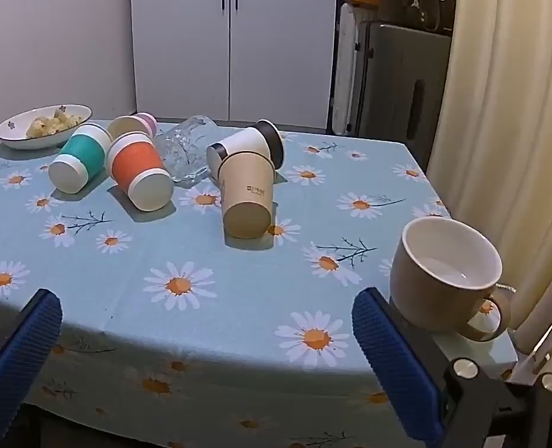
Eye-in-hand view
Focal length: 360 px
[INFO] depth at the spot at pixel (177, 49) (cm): 159.6
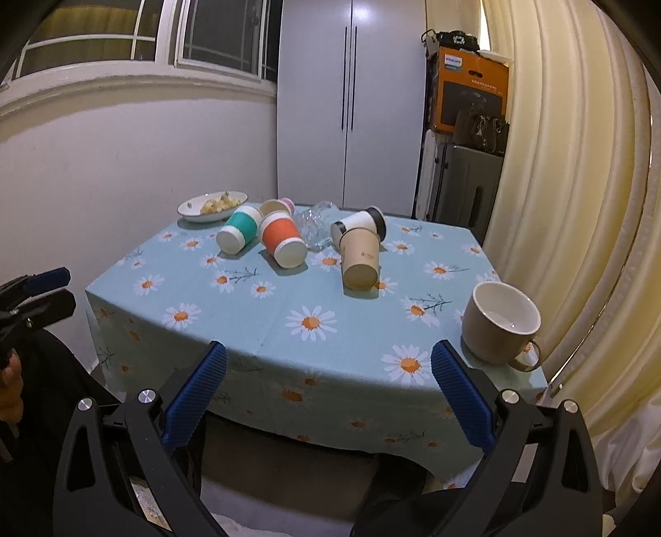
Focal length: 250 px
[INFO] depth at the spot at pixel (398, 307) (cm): 35.2
